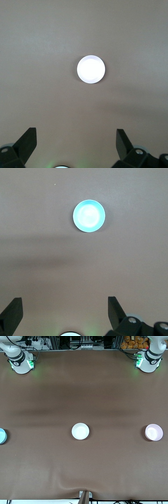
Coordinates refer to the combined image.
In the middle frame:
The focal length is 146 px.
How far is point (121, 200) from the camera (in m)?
0.567
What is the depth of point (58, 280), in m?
0.645
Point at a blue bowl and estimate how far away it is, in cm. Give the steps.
Location: (89, 215)
Opposite edges: (74, 222), (104, 210)
Size in pixels = √((104 − 74)² + (222 − 210)²) = 32 px
Physical size ≈ 12.3 cm
Distance = focal length × physical size / size in pixels = 146 × 12.3 / 32 = 56.1 cm
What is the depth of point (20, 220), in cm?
59.6
